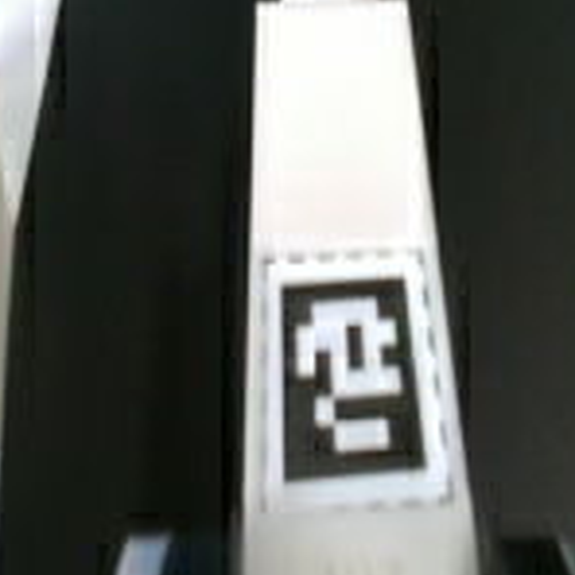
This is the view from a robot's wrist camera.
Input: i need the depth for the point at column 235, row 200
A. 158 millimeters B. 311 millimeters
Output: A. 158 millimeters
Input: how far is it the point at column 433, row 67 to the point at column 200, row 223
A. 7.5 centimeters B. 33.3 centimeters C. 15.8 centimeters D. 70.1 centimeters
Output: A. 7.5 centimeters
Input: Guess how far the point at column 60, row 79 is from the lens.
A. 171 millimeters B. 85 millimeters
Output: A. 171 millimeters
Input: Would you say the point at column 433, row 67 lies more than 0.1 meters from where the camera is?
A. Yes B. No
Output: A. Yes
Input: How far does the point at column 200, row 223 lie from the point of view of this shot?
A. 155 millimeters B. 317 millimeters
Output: A. 155 millimeters
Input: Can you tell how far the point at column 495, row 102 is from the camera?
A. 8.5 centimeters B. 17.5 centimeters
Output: B. 17.5 centimeters
